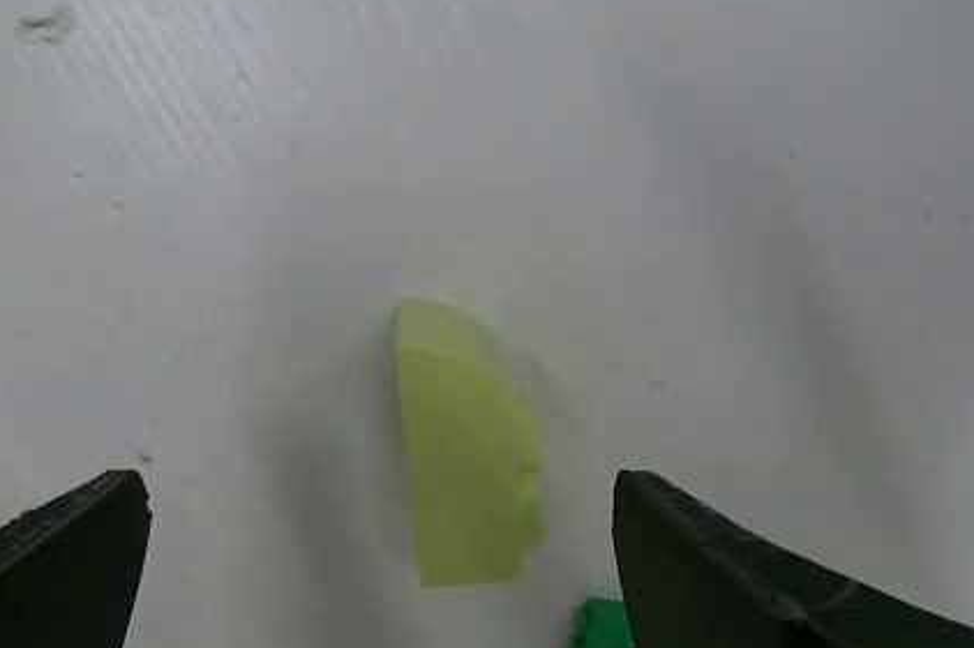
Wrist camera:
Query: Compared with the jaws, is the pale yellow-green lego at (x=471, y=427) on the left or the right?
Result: right
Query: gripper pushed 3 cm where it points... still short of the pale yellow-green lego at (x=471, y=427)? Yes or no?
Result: no
